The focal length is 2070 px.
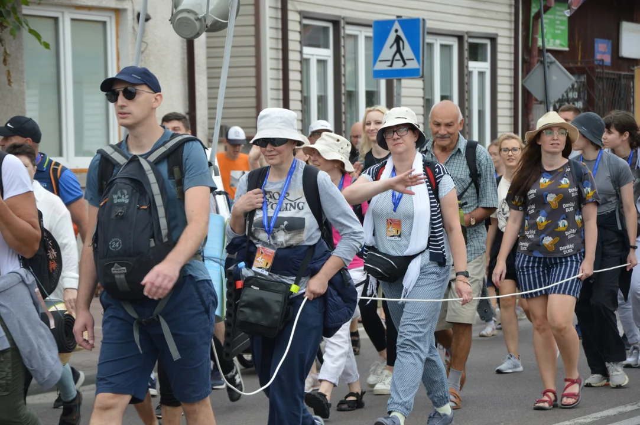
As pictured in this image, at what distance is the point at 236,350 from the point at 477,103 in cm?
3362

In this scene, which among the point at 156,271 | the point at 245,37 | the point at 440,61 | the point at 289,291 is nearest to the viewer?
the point at 156,271

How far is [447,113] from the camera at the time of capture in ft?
47.8

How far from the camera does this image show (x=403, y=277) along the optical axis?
484 inches

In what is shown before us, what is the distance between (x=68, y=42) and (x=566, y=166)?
42.6 feet

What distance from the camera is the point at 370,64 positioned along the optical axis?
1517 inches

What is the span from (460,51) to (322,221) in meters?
32.4

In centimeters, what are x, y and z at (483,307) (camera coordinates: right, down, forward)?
(135, 79, 1714)

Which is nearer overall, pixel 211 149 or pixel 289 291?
pixel 289 291

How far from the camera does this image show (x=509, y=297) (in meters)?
17.4

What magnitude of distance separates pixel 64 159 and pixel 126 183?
17.7 m

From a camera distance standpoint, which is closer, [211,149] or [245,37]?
[211,149]

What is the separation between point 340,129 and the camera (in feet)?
121

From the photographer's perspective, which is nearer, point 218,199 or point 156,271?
point 156,271

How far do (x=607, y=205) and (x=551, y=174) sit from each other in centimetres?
183

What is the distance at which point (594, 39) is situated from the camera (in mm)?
51437

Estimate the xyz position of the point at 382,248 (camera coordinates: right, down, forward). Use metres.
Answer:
(0.37, 0.22, 12.39)

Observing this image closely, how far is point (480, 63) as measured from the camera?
145 feet

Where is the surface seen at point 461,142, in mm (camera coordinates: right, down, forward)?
(1003, -495, 14664)

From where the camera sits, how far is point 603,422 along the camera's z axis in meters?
13.3

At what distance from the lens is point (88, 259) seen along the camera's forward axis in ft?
30.9

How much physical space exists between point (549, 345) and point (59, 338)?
4036 mm

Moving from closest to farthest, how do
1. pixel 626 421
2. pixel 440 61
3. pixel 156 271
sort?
pixel 156 271 → pixel 626 421 → pixel 440 61
